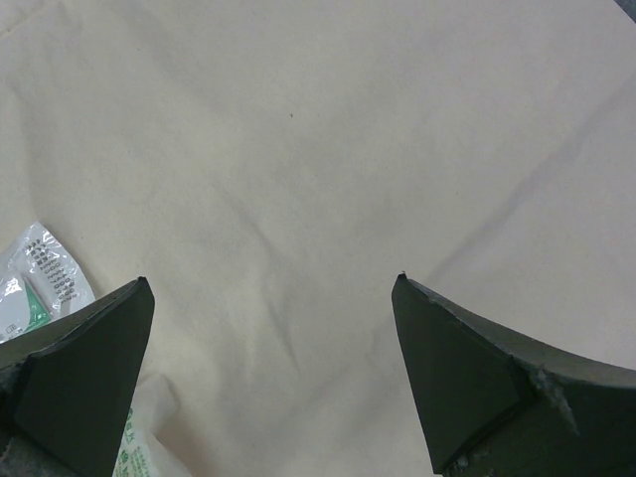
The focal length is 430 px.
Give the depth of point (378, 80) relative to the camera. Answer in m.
About 0.292 meters from the camera.
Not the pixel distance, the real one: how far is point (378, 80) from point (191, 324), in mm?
They're about 199 millimeters apart.
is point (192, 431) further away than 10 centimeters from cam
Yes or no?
yes
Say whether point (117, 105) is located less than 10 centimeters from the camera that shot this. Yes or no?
no
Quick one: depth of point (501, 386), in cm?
8.2 centimeters from the camera.
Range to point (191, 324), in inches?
It's roughly 10.0 inches from the lens.
